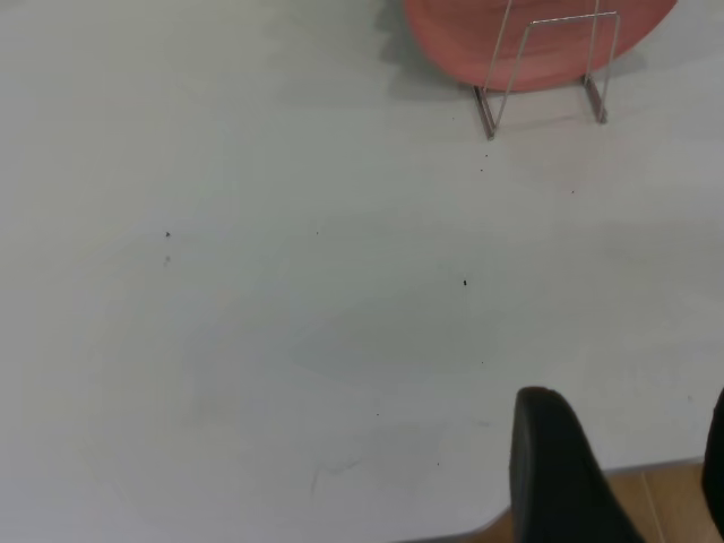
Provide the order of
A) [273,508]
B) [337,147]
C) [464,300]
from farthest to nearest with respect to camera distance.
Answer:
[337,147] > [464,300] > [273,508]

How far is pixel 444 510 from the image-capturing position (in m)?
0.410

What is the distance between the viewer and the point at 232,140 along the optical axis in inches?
21.44

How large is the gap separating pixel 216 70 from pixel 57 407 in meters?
0.295

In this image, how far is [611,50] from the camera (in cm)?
51.7

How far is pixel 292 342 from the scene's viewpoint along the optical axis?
46.4 centimetres

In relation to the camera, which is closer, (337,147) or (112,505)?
(112,505)

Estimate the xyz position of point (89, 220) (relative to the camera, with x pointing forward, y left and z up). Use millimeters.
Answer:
(519, 208, 45)

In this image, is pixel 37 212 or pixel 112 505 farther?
pixel 37 212

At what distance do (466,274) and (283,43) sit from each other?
263mm

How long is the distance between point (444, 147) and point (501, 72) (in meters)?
0.073

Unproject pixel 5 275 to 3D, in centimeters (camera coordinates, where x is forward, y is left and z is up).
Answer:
(50.2, 26.1, 0.3)

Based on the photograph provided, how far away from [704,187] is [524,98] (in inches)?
5.78

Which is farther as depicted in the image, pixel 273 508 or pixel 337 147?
pixel 337 147

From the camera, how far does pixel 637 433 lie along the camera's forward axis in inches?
16.64

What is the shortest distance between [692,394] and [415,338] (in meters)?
0.174

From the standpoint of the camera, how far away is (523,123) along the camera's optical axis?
533 mm

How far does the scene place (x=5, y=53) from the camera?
1.973 feet

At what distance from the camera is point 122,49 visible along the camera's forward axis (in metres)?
0.595

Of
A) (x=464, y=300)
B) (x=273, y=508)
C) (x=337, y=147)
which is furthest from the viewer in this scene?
(x=337, y=147)

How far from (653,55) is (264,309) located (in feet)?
1.203

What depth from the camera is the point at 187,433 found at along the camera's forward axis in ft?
1.447

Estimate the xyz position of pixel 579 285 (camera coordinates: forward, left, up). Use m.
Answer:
(0.469, -0.142, -0.004)
